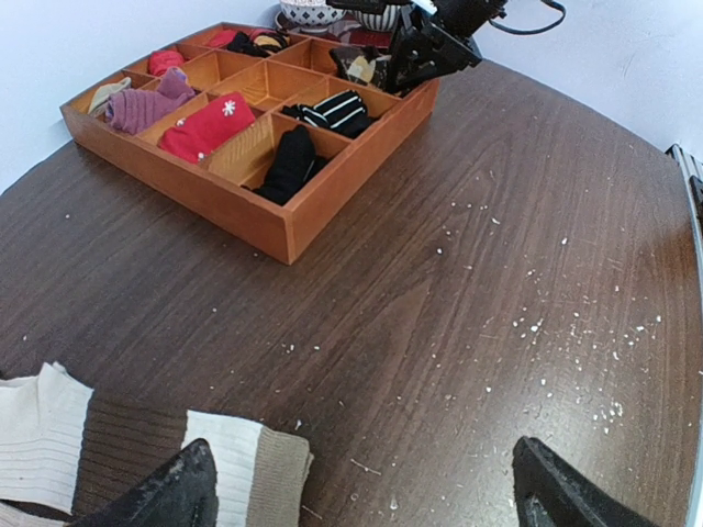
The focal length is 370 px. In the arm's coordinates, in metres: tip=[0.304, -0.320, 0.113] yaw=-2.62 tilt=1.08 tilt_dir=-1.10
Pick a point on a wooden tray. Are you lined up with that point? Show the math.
Wooden tray: at (297, 76)
Going straight down, the gripper lands at: (351, 487)
Error right in the image ≈ -0.067 m
Error up in the image ≈ 0.357 m
Image right, in the arm's axes = (cos(yaw), sin(yaw)) = (cos(-2.62), sin(-2.62)) = (-0.867, -0.498)
Image up, in the arm's axes = (-sin(yaw), cos(yaw)) = (0.498, -0.867)
Move = error right * image right + error up * image up = -0.067 * (-0.867, -0.498) + 0.357 * (0.498, -0.867) = (0.236, -0.276) m
Goal = tip + move = (0.304, -0.320) + (0.236, -0.276) = (0.540, -0.596) m
Distance to move = sqrt(0.236^2 + (-0.276)^2) = 0.363 m
Lined up (within 0.02 m)? 0.363 >= 0.02, so no
